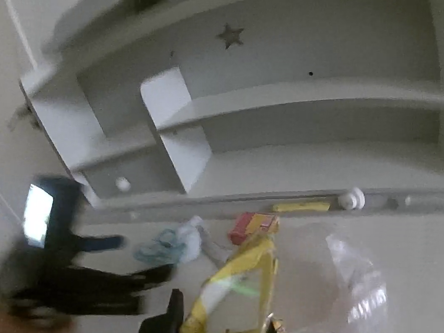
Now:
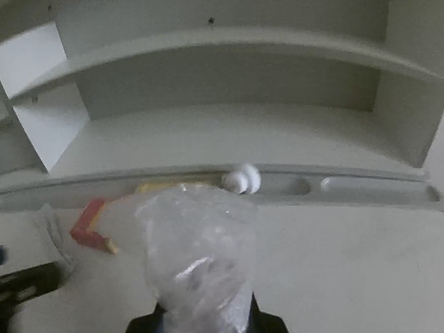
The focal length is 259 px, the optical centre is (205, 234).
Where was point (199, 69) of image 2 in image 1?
[303, 114]
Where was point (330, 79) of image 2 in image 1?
[403, 117]
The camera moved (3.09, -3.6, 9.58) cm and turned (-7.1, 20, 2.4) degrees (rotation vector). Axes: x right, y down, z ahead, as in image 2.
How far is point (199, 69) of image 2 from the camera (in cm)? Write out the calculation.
Same point in image 1: (303, 114)
Lens distortion: too large to triangulate
Depth ≈ 32.1 cm
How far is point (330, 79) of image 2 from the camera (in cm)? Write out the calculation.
Same point in image 1: (403, 117)
Lens distortion: too large to triangulate
Depth ≈ 31.0 cm
